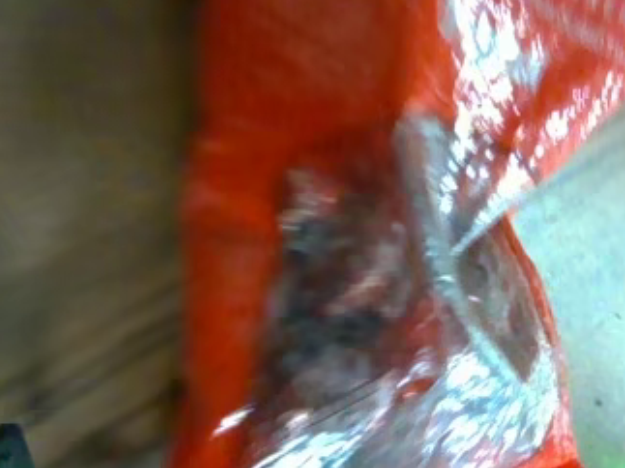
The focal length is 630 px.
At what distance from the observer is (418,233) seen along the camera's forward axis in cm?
9.6

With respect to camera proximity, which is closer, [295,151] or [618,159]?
[295,151]

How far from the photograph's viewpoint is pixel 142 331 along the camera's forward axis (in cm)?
11.5

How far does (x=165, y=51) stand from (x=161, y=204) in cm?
2.6

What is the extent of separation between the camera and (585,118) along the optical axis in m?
0.114

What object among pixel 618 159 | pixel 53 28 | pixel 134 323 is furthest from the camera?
pixel 618 159

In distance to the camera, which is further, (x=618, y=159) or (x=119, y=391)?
(x=618, y=159)

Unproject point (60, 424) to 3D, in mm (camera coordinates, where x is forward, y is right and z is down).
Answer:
(111, -44, 33)

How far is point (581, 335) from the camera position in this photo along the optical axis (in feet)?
0.697

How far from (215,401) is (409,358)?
0.102 ft

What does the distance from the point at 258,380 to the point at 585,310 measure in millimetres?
150

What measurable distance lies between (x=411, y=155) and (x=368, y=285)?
21mm

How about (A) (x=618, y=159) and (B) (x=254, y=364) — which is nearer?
(B) (x=254, y=364)

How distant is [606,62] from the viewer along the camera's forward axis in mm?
112

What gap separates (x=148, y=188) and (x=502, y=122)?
0.061m

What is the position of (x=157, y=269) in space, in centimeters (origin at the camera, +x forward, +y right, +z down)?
(11.3, -2.7, 0.6)

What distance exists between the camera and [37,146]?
96mm

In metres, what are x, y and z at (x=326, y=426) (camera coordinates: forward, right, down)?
(0.100, 0.002, 0.031)

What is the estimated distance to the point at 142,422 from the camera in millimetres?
121

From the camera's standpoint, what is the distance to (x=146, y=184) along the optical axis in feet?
0.353

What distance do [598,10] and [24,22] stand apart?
9.4cm

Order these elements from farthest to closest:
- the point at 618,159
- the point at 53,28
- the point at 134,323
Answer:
the point at 618,159 > the point at 134,323 > the point at 53,28

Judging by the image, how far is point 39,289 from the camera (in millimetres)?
103
